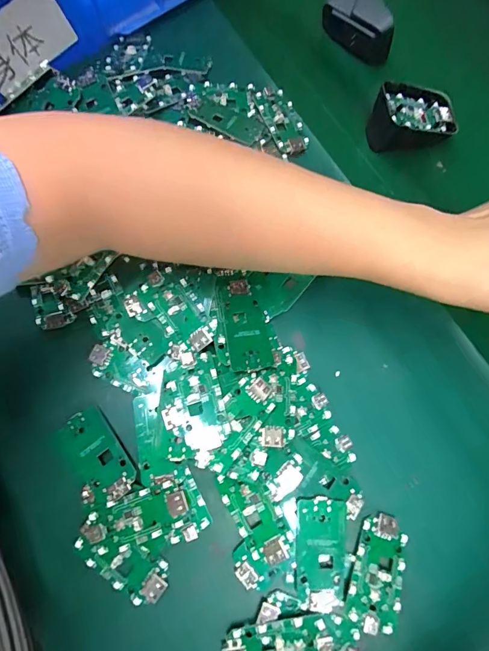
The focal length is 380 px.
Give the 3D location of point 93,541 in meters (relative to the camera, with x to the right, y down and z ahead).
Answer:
(-0.096, 0.138, 0.241)

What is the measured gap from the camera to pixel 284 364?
10.51 inches

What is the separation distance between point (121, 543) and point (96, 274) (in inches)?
7.08

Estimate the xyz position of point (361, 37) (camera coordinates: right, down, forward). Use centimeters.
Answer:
(10.5, -25.9, 34.0)

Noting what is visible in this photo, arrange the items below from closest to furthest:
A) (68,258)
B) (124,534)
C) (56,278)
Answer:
1. (68,258)
2. (124,534)
3. (56,278)

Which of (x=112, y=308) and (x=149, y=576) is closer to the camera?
(x=149, y=576)

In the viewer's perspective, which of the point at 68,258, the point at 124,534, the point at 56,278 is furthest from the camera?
the point at 56,278

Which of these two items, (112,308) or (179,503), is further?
(112,308)

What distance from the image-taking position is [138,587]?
0.237 m

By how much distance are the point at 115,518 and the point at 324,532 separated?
13.3 cm

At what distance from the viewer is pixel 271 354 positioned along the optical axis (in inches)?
10.40

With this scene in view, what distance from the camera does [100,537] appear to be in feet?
0.790

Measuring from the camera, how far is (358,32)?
13.15 inches

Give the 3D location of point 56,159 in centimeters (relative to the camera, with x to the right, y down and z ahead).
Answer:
(-9.2, -8.1, 18.5)

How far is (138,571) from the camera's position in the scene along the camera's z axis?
24.0 cm

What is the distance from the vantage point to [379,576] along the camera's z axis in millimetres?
236

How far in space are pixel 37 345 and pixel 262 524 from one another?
207 millimetres

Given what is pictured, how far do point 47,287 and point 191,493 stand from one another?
18.1 cm

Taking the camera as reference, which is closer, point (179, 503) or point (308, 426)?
point (179, 503)

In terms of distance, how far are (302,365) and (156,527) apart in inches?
5.62

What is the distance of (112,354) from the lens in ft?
0.893

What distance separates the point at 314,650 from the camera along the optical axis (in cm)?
22.7

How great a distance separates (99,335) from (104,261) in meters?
0.054
